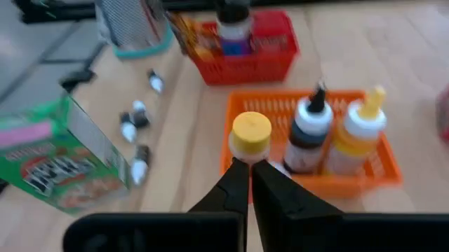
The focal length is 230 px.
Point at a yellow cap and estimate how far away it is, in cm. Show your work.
Position in the image: (251, 124)
Opposite edges: (251, 112), (251, 153)
Span in the image = 153 - 112 = 41 px
Real span ≈ 1.9 cm
Depth = focal length × real span / span in the image = 230 × 1.9 / 41 = 10.7 cm
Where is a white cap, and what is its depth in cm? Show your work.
Position in the image: (313, 122)
Opposite edges: (296, 113), (331, 121)
Span in the image = √((331 - 296)² + (121 - 113)²) = 36 px
Real span ≈ 2.8 cm
Depth = focal length × real span / span in the image = 230 × 2.8 / 36 = 17.9 cm
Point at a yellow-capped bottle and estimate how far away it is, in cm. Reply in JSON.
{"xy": [362, 125], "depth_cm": 17.4}
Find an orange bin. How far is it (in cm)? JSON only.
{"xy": [273, 102], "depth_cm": 26.8}
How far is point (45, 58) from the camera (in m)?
2.144
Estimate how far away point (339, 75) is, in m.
0.352
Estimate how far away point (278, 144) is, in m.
0.284
